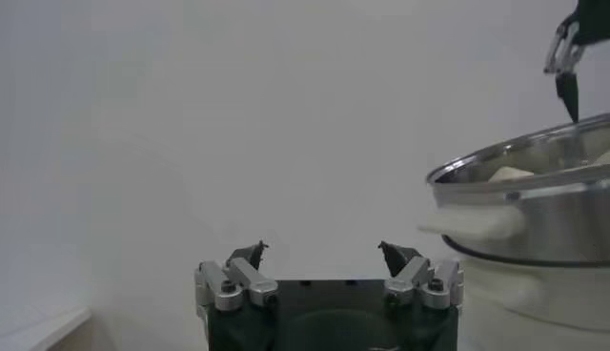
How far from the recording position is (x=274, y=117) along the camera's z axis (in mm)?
617

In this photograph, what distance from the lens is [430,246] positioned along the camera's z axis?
66.1 centimetres

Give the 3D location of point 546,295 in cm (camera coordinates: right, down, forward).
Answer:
(19.0, 9.0, 24.5)

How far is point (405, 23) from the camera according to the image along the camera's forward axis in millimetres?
643

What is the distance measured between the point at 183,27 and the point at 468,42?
0.582m

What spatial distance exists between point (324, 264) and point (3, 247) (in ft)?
1.993

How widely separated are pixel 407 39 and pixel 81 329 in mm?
869

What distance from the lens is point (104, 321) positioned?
1.996 ft

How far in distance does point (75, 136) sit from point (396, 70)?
63.4cm

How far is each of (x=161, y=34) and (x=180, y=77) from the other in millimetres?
85

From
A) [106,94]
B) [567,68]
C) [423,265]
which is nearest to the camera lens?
[423,265]

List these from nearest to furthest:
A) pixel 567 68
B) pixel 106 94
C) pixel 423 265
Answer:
pixel 423 265 → pixel 567 68 → pixel 106 94

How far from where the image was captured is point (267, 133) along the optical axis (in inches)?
24.29

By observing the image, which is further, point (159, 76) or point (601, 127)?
point (159, 76)

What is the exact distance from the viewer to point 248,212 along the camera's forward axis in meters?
0.621

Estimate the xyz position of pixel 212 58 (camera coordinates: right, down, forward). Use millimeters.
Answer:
(-178, -232, 598)

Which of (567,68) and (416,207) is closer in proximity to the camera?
(567,68)

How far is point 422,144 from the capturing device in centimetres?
65.6

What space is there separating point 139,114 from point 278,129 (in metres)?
0.263

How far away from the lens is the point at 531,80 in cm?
68.7

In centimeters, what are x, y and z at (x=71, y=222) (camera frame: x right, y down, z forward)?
(-44.5, 8.0, 59.2)

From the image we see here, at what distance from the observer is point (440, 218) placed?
0.977ft
